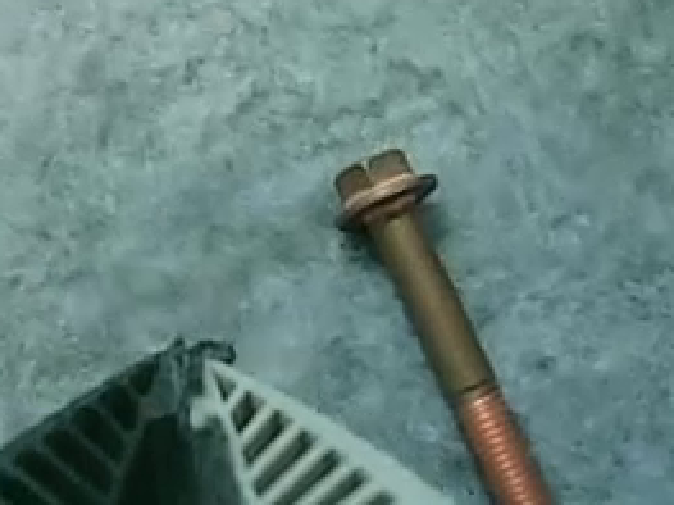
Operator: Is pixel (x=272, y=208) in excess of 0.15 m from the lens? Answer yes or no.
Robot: Yes.
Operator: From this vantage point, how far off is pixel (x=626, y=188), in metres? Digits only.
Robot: 0.226
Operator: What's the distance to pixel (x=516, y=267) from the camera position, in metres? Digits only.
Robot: 0.222
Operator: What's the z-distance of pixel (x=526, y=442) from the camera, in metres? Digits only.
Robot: 0.209
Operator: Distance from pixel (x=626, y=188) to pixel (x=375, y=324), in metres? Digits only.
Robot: 0.055
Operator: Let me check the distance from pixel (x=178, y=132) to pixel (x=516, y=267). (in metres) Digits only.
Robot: 0.071
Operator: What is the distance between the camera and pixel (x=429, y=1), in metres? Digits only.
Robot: 0.236
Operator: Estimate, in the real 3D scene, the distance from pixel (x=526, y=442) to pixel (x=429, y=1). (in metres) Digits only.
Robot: 0.090
